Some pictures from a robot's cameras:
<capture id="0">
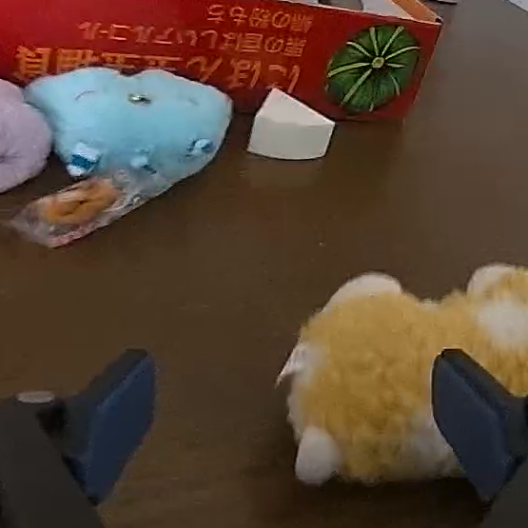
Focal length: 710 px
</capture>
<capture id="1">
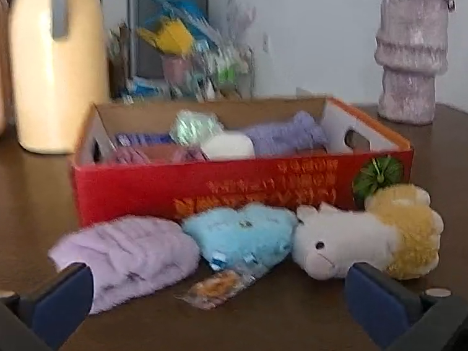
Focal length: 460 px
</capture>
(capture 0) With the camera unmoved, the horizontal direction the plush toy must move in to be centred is right.
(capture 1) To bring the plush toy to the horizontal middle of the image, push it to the left.
